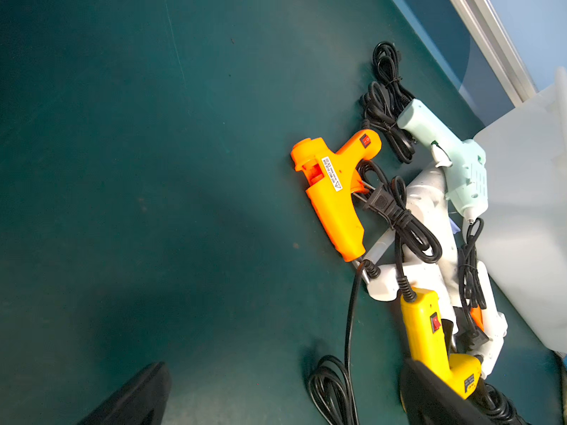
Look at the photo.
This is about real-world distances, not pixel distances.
Pixel (492, 167) from pixel (57, 202), distance?
45.9 cm
Is pixel (296, 396) further back in the scene than pixel (185, 325)?
Yes
Estimate how far from the lens pixel (57, 202) is.
11.7 cm
